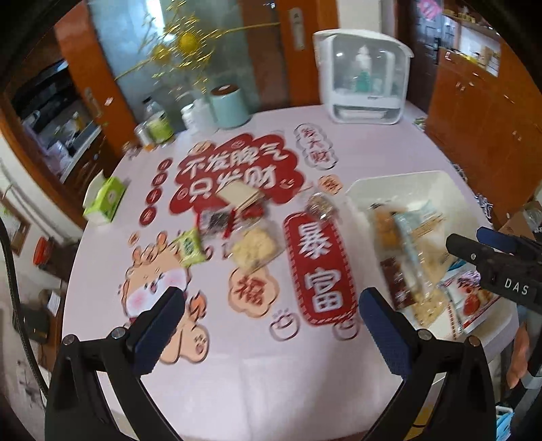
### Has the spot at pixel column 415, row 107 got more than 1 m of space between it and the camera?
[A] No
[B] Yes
[B]

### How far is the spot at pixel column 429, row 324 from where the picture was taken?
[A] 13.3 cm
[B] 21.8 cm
[B]

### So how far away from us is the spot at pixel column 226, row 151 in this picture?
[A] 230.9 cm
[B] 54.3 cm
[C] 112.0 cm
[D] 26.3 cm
[B]

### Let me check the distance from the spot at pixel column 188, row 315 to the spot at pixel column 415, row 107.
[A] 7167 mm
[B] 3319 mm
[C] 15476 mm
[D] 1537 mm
[B]

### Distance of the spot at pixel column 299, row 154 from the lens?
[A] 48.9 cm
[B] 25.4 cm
[A]

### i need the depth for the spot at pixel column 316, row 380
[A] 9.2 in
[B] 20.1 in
[A]

